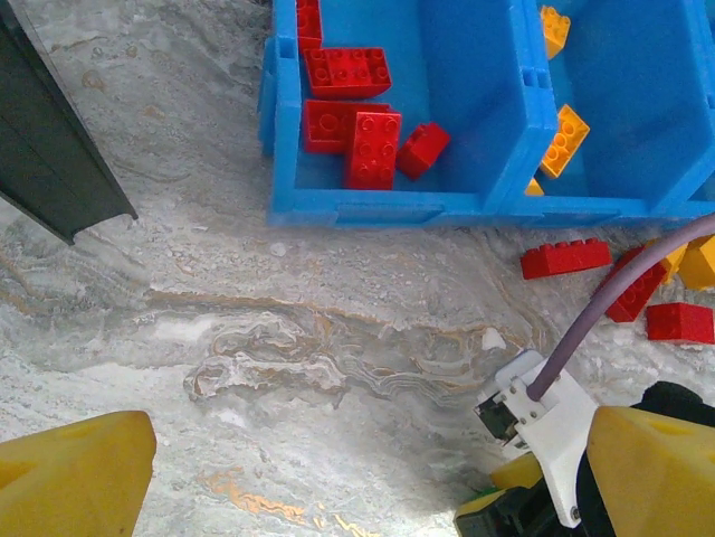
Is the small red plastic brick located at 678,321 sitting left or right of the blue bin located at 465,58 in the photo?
Right
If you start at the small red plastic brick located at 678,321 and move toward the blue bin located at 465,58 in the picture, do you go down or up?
Up
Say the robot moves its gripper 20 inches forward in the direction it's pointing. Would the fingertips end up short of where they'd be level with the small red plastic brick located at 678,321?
Nope
